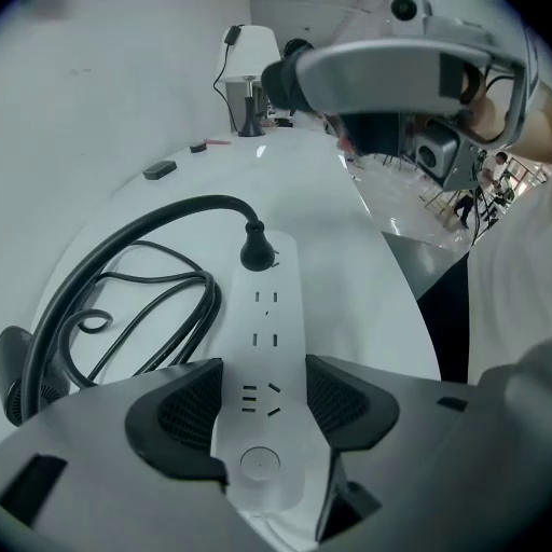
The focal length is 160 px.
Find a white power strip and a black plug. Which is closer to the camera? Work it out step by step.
White power strip: pixel (265, 421), depth ≈ 8.5 cm
Black plug: pixel (258, 251), depth ≈ 13.0 cm
Comparison: 8.5 < 13.0
Closer to the camera: white power strip
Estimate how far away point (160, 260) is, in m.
0.172
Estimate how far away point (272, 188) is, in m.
0.247
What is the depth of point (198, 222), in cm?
20.6
